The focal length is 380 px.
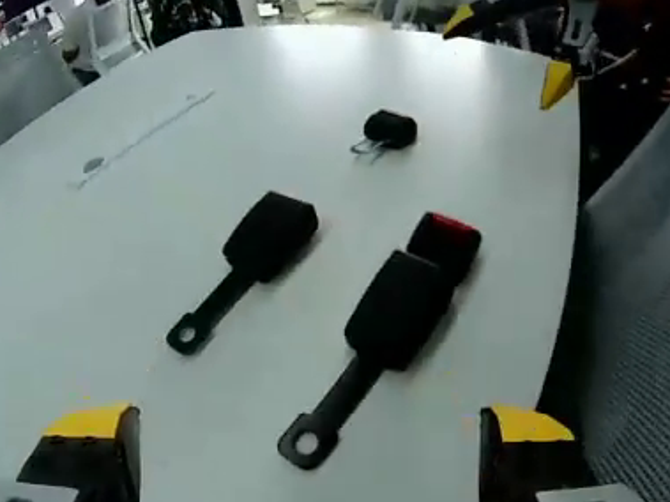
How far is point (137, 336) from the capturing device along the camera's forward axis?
0.260m

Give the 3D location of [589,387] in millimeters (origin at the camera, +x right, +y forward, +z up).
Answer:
(171, 196, -94)

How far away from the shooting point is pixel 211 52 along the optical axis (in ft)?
2.560

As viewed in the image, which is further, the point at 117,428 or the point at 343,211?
the point at 343,211

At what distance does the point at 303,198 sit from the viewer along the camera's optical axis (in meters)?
0.354

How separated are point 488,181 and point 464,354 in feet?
0.631

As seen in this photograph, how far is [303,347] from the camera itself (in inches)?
9.76

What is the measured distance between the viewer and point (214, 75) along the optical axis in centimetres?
64.2

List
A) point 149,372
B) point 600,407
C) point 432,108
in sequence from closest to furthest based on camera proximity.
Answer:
point 600,407 < point 149,372 < point 432,108

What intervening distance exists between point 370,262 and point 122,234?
253mm

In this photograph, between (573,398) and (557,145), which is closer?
(573,398)

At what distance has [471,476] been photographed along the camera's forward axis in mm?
177

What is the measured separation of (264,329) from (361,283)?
0.079 meters

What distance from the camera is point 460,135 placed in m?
0.409

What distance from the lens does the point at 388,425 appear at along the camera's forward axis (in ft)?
0.677

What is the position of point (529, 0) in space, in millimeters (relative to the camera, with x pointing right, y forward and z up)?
(204, 279, 247)

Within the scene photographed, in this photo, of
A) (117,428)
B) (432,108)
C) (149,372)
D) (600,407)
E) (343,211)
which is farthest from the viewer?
(432,108)

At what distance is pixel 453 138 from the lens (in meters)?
0.405

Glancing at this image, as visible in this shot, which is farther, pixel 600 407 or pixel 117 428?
pixel 600 407

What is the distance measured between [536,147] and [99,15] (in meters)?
2.733

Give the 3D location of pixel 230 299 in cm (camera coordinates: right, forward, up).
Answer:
(-7.9, 27.7, -3.8)

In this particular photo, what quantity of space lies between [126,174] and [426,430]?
0.447 m

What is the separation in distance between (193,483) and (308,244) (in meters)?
0.205
